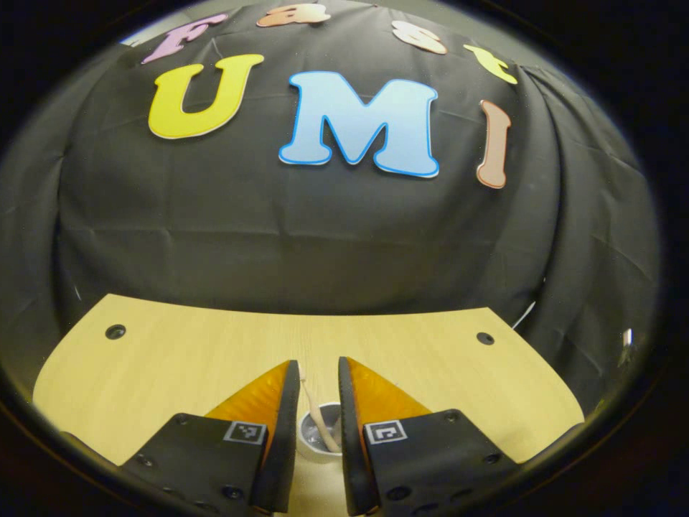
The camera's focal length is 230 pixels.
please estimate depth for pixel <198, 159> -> approx. 44.1 cm
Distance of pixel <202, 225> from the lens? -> approx. 50.1 cm
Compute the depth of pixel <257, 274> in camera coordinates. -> approx. 57.1 cm
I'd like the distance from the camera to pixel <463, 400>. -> approx. 30.3 cm
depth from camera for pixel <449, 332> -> approx. 53.2 cm
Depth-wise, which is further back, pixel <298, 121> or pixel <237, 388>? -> pixel <298, 121>
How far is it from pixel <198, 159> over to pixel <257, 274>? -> approx. 39.1 cm
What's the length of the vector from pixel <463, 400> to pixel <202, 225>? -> approx. 74.8 cm
